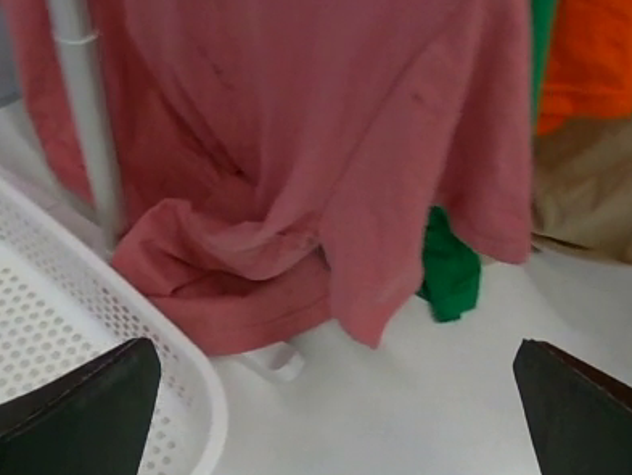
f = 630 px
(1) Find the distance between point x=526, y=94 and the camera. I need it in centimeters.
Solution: 26.5 centimeters
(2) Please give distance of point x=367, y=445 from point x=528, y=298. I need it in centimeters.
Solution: 21.8 centimeters
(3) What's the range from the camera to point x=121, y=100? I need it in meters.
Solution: 0.622 meters
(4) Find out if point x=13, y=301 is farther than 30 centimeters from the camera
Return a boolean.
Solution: true
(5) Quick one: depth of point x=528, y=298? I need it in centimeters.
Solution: 59.6 centimeters
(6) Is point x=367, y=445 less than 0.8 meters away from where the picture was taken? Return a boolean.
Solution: true
